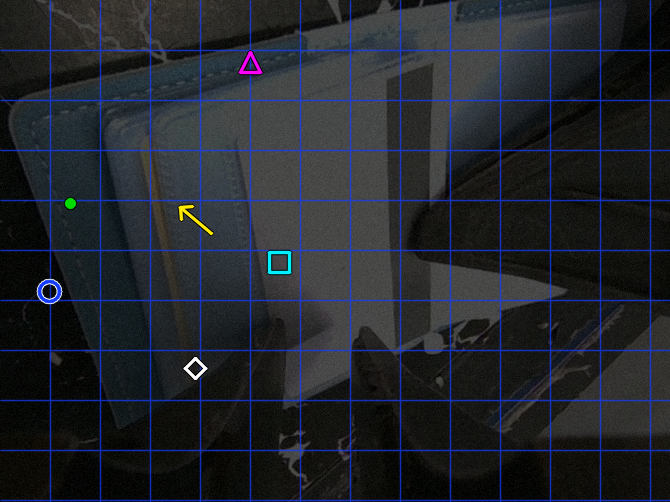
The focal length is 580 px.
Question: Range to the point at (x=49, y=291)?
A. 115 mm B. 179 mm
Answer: A. 115 mm

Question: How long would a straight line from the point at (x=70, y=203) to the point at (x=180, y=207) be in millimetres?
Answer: 20 mm

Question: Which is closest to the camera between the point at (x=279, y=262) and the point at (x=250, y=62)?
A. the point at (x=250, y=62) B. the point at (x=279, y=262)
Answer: A. the point at (x=250, y=62)

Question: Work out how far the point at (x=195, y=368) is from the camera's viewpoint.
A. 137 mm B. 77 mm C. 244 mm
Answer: A. 137 mm

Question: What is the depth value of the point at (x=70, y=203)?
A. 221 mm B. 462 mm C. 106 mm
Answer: C. 106 mm

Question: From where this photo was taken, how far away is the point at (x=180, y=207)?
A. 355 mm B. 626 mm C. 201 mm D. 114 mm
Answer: D. 114 mm

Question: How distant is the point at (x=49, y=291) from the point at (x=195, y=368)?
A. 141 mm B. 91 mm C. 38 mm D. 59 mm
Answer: C. 38 mm

